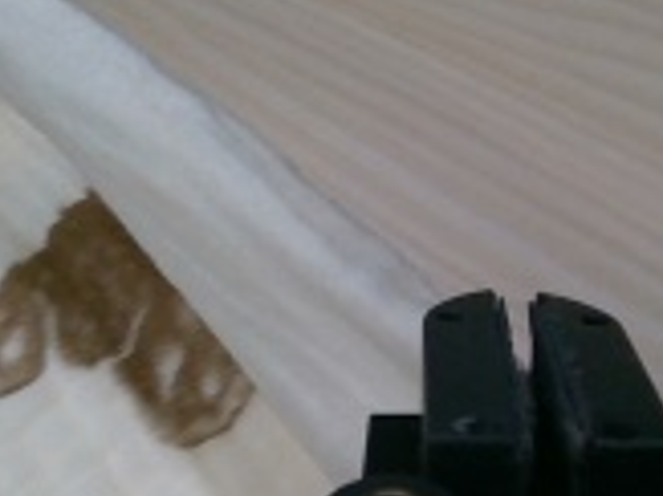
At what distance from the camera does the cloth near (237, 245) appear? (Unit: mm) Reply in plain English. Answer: Relative to the camera, the cloth near (237, 245) sits at a depth of 187 millimetres.
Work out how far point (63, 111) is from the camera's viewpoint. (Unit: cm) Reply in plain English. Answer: From the lens, point (63, 111) is about 22.5 centimetres away.
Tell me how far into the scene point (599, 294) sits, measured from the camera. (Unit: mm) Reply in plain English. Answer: The range from the camera to point (599, 294) is 176 millimetres.
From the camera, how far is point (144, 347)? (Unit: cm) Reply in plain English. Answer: Relative to the camera, point (144, 347) sits at a depth of 18.1 centimetres.
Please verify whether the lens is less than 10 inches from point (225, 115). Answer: Yep
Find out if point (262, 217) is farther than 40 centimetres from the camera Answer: Nope
